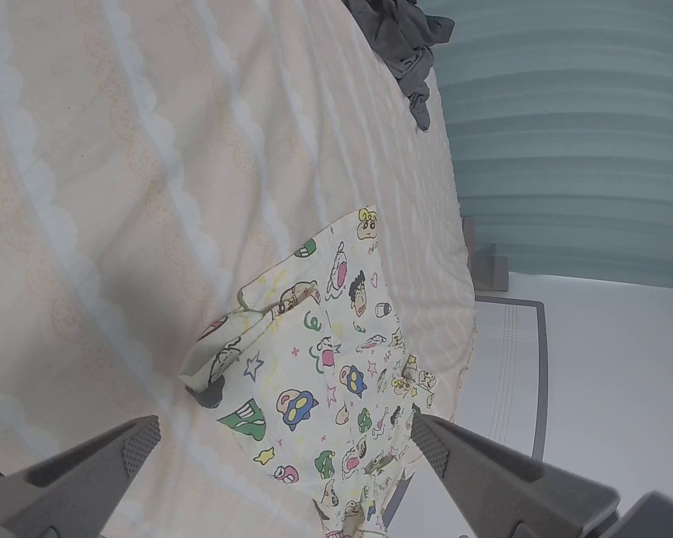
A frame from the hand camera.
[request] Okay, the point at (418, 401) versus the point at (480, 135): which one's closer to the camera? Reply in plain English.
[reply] Looking at the point at (418, 401) and the point at (480, 135), what sits nearer the lens is the point at (418, 401).
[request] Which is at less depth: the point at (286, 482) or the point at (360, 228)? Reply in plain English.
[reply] Comparing the point at (286, 482) and the point at (360, 228), the smaller distance from the camera belongs to the point at (286, 482).
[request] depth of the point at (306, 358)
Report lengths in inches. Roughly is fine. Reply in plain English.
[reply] Measured from the camera, the point at (306, 358) is 9 inches away.
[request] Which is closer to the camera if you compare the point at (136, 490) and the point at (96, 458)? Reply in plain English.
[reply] Comparing the point at (136, 490) and the point at (96, 458), the smaller distance from the camera belongs to the point at (96, 458).
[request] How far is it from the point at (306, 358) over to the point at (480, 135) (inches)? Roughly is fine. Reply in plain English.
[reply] In the real scene, the point at (306, 358) and the point at (480, 135) are separated by 59 inches, point to point.
